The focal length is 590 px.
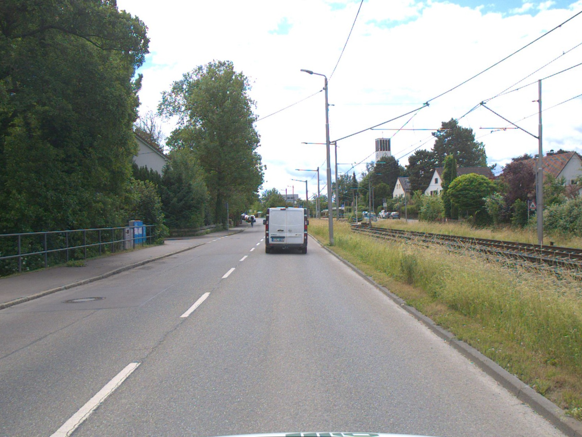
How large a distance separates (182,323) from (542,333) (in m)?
4.88

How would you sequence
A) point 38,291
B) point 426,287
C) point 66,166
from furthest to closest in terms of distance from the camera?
1. point 66,166
2. point 38,291
3. point 426,287

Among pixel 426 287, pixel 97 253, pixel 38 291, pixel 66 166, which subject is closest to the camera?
pixel 426 287

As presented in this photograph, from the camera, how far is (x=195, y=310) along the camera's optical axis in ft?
32.4

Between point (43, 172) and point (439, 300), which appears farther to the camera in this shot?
point (43, 172)

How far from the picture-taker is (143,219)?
118 ft

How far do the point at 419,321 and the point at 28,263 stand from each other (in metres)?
15.9

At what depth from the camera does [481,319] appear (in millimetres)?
8184

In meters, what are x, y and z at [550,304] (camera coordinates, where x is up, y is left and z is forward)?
(-0.96, -3.04, 6.83)

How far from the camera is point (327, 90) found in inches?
1243

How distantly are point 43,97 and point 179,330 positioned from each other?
45.0 feet

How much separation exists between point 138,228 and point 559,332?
29532mm

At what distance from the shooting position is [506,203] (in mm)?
55709

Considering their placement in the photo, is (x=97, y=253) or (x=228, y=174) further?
(x=228, y=174)

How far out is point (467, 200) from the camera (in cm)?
6688

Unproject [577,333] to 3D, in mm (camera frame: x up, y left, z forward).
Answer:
(-1090, -2861, 5824)

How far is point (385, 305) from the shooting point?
1045cm

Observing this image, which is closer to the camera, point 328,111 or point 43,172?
point 43,172

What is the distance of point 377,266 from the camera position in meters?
17.2

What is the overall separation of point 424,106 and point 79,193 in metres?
18.3

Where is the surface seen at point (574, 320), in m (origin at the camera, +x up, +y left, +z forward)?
(-1.04, -3.04, 6.24)

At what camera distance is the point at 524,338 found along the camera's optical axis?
6691 millimetres

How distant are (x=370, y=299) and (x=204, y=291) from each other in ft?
11.5
